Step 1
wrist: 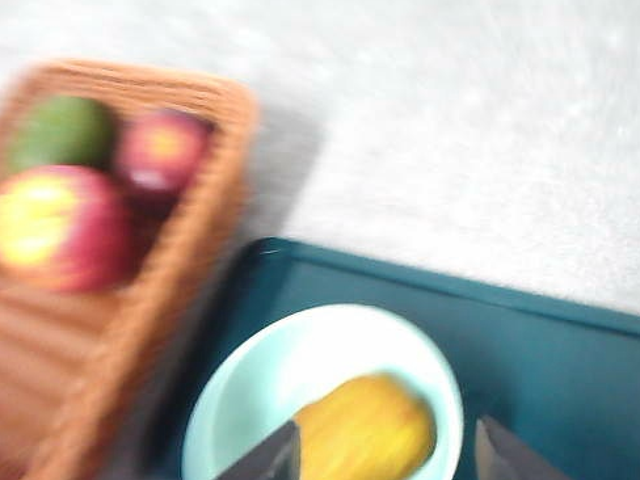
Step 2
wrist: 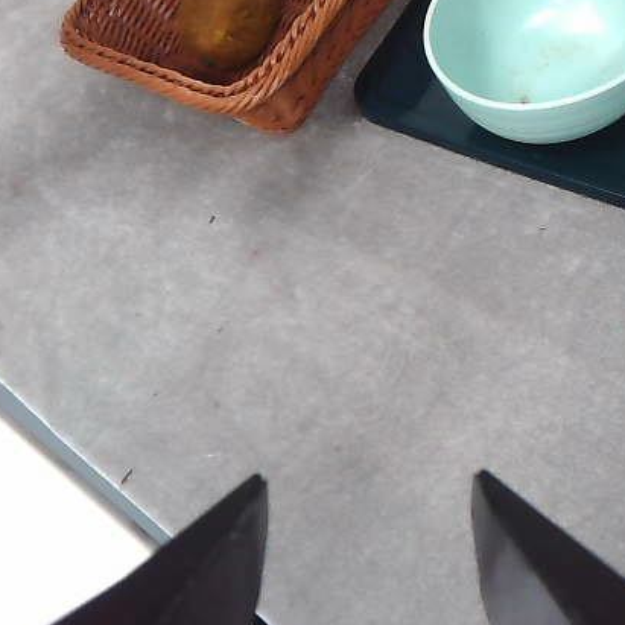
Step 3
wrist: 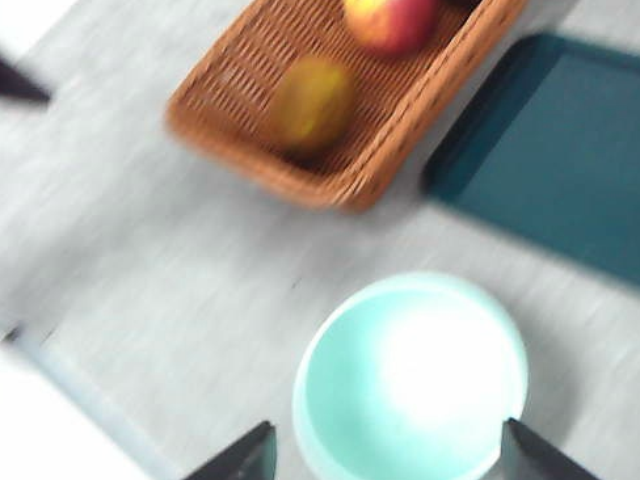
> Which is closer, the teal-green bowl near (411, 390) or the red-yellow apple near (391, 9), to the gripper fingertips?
teal-green bowl
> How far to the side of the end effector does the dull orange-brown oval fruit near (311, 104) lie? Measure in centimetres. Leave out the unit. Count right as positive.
-5.2
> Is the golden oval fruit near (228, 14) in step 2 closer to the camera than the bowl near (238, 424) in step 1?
No
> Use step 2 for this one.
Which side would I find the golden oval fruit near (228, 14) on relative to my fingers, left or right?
left
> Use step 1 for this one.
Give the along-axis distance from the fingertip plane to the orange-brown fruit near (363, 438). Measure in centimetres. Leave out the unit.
12.1
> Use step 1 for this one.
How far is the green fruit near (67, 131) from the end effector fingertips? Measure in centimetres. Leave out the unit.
33.6
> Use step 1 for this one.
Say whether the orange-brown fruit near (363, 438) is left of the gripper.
Yes
